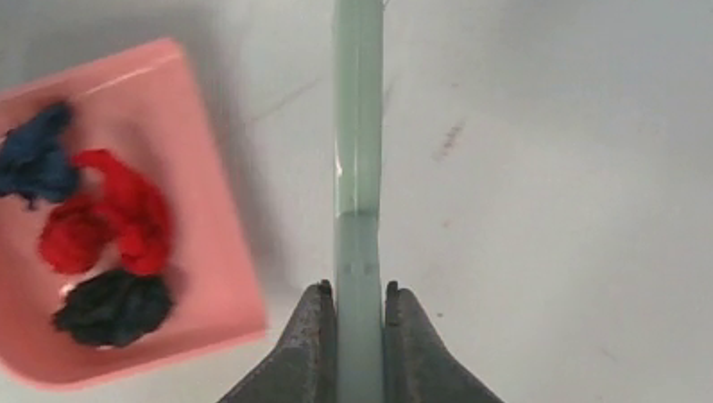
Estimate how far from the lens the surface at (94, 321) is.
about 367 millimeters
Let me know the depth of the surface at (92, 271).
about 376 millimeters
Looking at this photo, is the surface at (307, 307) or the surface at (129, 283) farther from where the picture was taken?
the surface at (129, 283)
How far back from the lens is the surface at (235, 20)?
about 381 millimeters
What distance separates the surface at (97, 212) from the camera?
about 370 millimeters
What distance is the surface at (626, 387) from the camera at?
about 361 millimeters
